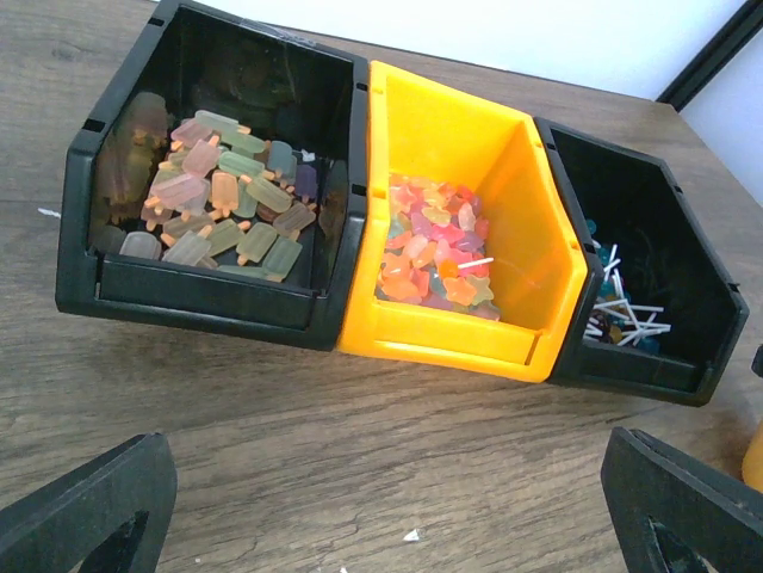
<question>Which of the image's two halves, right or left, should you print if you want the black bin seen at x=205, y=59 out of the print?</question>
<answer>right</answer>
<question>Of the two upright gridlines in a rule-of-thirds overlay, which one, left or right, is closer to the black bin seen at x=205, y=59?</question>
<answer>left</answer>
